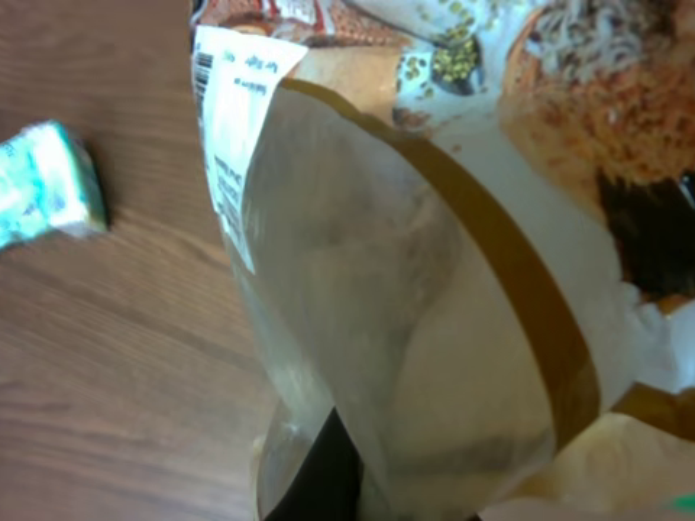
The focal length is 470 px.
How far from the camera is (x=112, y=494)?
392 mm

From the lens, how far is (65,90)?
16.09 inches

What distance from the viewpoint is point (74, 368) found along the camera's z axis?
1.316 feet

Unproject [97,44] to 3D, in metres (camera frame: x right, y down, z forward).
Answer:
(-0.206, -0.180, 0.405)

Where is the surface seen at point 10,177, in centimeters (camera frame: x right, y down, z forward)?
(-26.0, -6.5, 38.6)

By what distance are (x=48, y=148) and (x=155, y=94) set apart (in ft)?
0.292

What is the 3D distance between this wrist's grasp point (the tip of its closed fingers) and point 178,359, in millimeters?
326

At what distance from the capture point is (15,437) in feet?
1.342

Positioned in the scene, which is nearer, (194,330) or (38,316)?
(194,330)

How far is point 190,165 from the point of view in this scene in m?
0.387

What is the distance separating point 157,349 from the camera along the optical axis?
0.389 m

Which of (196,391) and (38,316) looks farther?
(38,316)

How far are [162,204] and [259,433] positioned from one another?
197 millimetres

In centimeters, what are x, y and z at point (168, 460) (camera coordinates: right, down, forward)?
(-14.1, 15.9, 38.4)

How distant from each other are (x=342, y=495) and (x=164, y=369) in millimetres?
361

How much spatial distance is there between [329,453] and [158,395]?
0.357m

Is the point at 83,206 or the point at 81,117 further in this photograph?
the point at 81,117

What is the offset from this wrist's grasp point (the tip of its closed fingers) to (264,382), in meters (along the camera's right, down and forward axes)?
(-0.072, 0.061, 0.277)

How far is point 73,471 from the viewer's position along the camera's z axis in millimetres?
399

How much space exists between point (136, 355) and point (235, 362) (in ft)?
0.271

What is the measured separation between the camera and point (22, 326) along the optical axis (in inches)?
16.14

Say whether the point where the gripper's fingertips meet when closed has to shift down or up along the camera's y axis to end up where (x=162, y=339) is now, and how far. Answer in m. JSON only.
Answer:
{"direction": "down", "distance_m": 0.028}

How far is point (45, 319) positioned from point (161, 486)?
0.548 feet

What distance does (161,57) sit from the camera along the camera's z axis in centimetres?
39.4
